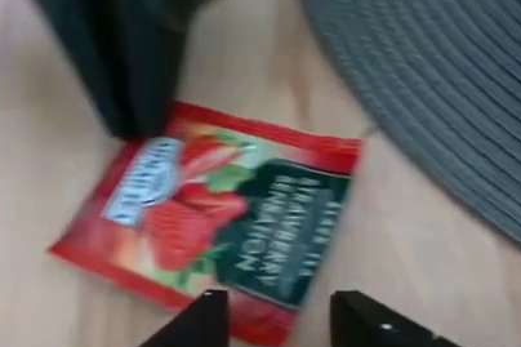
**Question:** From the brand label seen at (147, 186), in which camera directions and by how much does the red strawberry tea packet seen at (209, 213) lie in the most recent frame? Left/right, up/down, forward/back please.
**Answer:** 2.1cm right / 0.9cm down / 0.7cm back

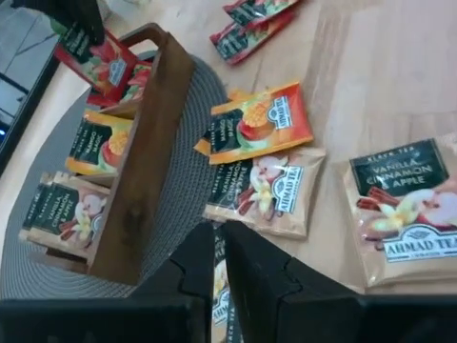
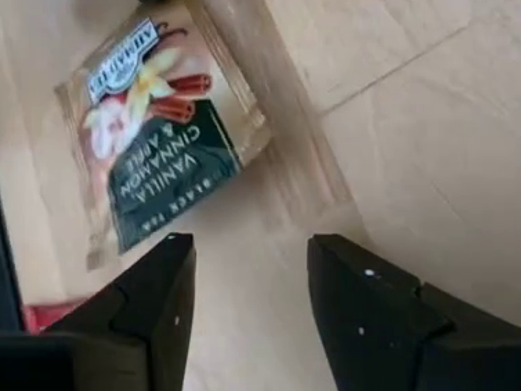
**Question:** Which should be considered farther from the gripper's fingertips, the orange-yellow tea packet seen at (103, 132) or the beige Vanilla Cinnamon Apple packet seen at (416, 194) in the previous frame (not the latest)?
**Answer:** the orange-yellow tea packet

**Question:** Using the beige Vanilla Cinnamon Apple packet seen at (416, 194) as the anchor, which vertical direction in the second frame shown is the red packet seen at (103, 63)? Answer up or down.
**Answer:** up

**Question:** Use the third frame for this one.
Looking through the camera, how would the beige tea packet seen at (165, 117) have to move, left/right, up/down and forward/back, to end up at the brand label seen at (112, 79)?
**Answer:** 2.0cm left / 1.6cm up / 2.0cm forward

